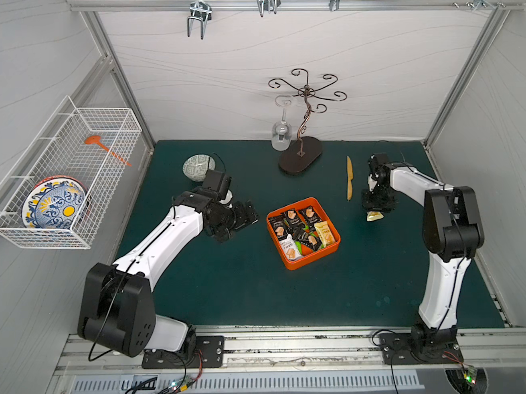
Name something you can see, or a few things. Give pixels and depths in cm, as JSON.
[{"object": "small metal hook", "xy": [334, 3], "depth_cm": 79.4}, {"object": "yellow plastic knife", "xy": [350, 169], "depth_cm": 114.4}, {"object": "orange plastic spoon", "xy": [92, 139], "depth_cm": 79.3}, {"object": "white vented cable duct", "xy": [101, 383], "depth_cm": 71.0}, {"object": "metal double hook", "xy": [200, 9], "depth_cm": 79.9}, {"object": "aluminium top rail", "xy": [75, 3], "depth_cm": 79.1}]
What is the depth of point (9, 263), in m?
0.613
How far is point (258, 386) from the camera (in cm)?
70.9
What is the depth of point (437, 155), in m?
1.243
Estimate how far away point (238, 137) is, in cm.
124.7
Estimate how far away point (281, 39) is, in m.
0.941
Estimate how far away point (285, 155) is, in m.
1.175
